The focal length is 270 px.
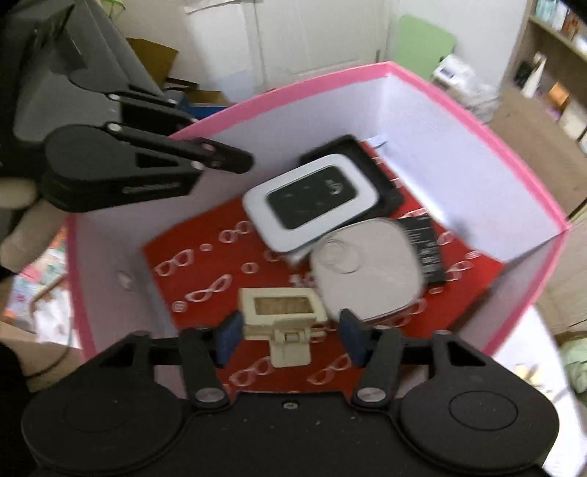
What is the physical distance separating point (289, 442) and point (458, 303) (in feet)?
0.64

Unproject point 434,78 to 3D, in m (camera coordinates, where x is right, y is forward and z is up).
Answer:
(0.662, 0.910, 0.806)

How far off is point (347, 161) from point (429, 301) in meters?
0.14

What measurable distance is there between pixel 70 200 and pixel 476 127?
262mm

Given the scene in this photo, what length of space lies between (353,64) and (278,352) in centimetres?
167.9

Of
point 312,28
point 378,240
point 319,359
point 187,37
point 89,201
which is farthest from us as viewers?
point 312,28

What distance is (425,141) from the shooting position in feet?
0.74

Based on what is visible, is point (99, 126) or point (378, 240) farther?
point (378, 240)

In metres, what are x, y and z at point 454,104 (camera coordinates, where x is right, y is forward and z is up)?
(0.138, 0.170, 0.127)

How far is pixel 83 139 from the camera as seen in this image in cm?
7.8

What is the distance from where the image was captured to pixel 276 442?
4.2cm

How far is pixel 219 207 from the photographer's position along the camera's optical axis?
0.24 metres

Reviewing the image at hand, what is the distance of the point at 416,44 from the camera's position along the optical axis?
103.7 centimetres

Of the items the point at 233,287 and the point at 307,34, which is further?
the point at 307,34

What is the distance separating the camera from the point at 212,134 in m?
0.18

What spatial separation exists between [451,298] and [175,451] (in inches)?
8.30

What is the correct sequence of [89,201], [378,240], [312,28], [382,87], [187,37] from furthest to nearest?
[312,28] > [187,37] > [382,87] > [378,240] > [89,201]

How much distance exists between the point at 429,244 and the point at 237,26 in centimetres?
121.7

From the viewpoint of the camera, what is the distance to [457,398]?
1.89 inches

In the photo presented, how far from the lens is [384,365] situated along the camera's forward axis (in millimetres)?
69

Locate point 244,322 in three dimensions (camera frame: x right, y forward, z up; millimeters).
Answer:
(-21, 124, -31)

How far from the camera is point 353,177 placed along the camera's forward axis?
22.4cm

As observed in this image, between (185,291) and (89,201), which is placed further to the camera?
(185,291)
